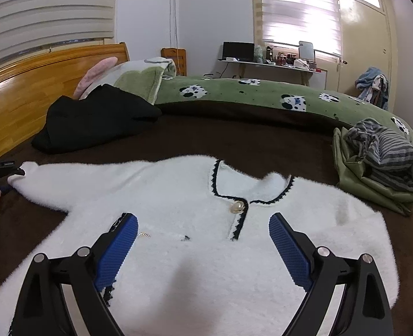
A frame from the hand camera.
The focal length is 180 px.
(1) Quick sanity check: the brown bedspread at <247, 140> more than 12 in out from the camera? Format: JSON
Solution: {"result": true}
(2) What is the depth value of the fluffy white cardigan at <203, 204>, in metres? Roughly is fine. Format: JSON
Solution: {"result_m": 0.26}
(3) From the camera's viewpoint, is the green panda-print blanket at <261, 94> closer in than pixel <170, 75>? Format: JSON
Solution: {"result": true}
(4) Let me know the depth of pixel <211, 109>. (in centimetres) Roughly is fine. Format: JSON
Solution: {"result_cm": 62}
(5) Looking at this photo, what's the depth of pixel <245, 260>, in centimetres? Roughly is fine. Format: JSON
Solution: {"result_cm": 17}
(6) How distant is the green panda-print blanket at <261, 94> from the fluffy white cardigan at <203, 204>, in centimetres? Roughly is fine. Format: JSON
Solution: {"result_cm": 49}
